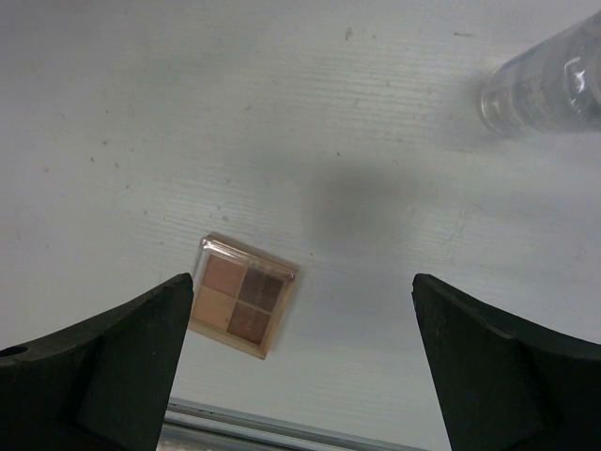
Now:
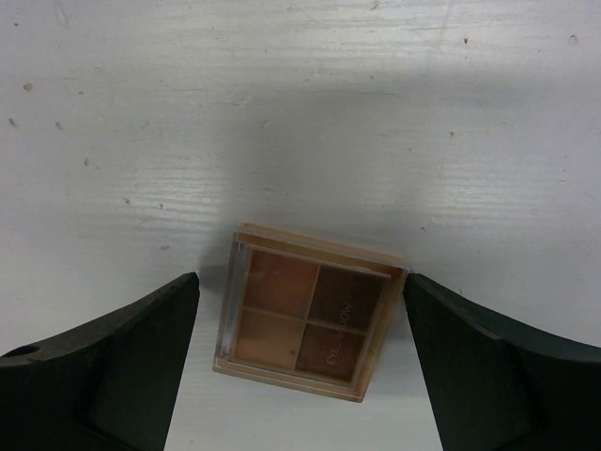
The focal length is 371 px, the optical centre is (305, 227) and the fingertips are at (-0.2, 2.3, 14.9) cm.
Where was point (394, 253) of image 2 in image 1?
[292, 266]
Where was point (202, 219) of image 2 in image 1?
[186, 229]
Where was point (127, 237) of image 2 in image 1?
[141, 232]
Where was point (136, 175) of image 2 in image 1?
[154, 198]
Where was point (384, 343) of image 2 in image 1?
[279, 321]
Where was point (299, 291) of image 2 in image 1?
[234, 280]
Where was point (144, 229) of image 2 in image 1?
[151, 230]
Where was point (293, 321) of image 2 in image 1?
[228, 299]
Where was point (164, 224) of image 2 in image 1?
[164, 228]
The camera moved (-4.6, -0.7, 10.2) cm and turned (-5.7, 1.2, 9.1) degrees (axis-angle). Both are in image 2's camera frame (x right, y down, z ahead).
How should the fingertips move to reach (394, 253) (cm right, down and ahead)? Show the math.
Match in image 1: (292, 266)
Lens distortion: small
Corrected for the turn = (292, 266) rotated by (5.7, -1.2, -9.1) degrees = (288, 231)
Shift in x = 288 − 394 = -106 px
Pixels from centre = 288 − 305 = -17 px
Depth = (focal length × move right − pixels from centre × move ahead) / shift = (371 × (-4.6) − (-17) × 10.2) / (-106) = (-1706.6 − (-173.4)) / (-106) = -1533.2 / (-106) = 14.5 cm
Right of the camera = (x − centre x) × depth / focal length = (394 − 305) × 14.5 / 371 = 3.5 cm
Down from the camera = (y − centre y) × depth / focal length = (253 − 227) × 14.5 / 371 = 1.0 cm
From the fingertips = (right, down, depth) − fingertips = (3.5, 1.0, 14.5) − (-0.2, 2.3, 14.9) = (3.7, -1.3, -0.4) cm
If I closed now, would that point be between the fingertips? maybe
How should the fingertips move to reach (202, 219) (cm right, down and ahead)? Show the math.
Match in image 1: (186, 229)
Lens distortion: small
Corrected for the turn = (186, 229) rotated by (5.7, -1.2, -9.1) degrees = (176, 212)
Shift in x = 176 − 202 = -26 px
Pixels from centre = 176 − 305 = -129 px
Depth = (focal length × move right − pixels from centre × move ahead) / shift = (371 × (-4.6) − (-129) × 10.2) / (-26) = (-1706.6 − (-1315.8)) / (-26) = -390.8 / (-26) = 15.0 cm
Right of the camera = (x − centre x) × depth / focal length = (202 − 305) × 15.0 / 371 = -4.2 cm
Down from the camera = (y − centre y) × depth / focal length = (219 − 227) × 15.0 / 371 = -0.3 cm
From the fingertips = (right, down, depth) − fingertips = (-4.2, -0.3, 15.0) − (-0.2, 2.3, 14.9) = (-4.0, -2.6, 0.1) cm
If I closed now, would that point be between the fingertips? no
